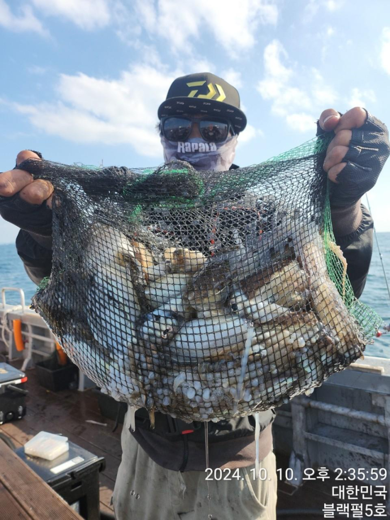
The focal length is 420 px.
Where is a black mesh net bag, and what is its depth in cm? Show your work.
Position in the image: (201, 283)
Edges: (53, 257), (375, 314)
Span in the image = √((375 − 53)² + (314 − 257)²) = 327 px
True span ≈ 48.4 cm
Depth = focal length × true span / span in the image = 420 × 48.4 / 327 = 62.2 cm
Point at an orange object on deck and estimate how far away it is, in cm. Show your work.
Position in the image: (18, 335)
Edges: (16, 320), (20, 351)
Span in the image = √((20 − 16)² + (351 − 320)²) = 31 px
True span ≈ 18.3 cm
Depth = focal length × true span / span in the image = 420 × 18.3 / 31 = 247.9 cm
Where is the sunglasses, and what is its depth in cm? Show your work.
Position in the image: (204, 125)
Edges: (160, 126), (234, 130)
Span in the image = √((234 − 160)² + (130 − 126)²) = 74 px
True span ≈ 17.4 cm
Depth = focal length × true span / span in the image = 420 × 17.4 / 74 = 98.8 cm
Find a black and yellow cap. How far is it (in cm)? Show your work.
Position in the image: (204, 99)
Edges: (168, 92), (239, 105)
Span in the image = √((239 − 168)² + (105 − 92)²) = 72 px
True span ≈ 17.3 cm
Depth = focal length × true span / span in the image = 420 × 17.3 / 72 = 100.9 cm
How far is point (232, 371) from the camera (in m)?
0.575
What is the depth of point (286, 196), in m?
0.677
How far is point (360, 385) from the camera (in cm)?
127.1
